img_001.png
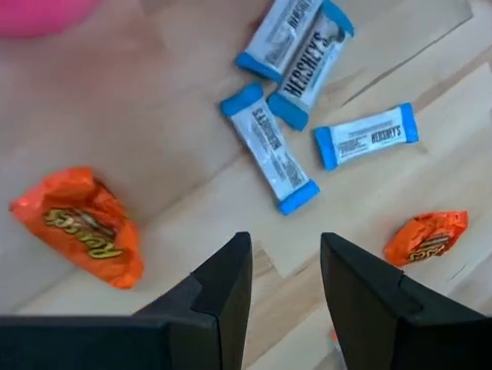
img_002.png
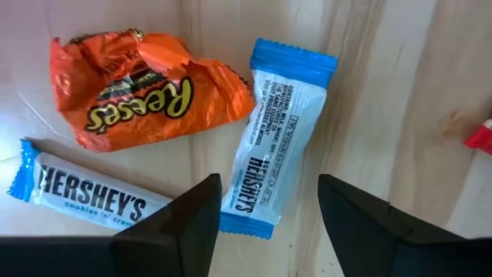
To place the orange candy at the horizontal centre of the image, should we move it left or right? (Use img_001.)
right
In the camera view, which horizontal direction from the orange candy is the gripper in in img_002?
right
